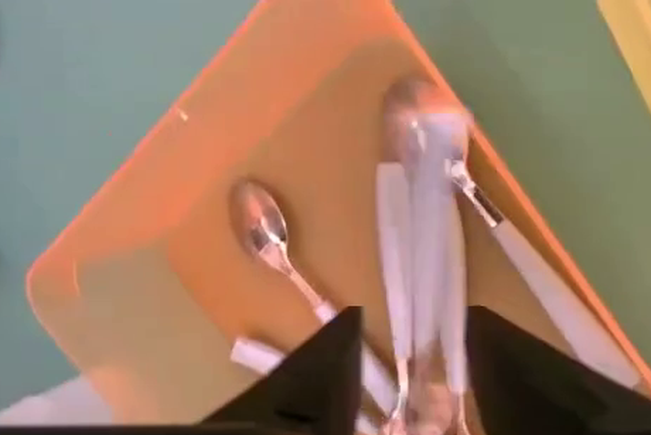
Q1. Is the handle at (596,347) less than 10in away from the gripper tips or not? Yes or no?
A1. Yes

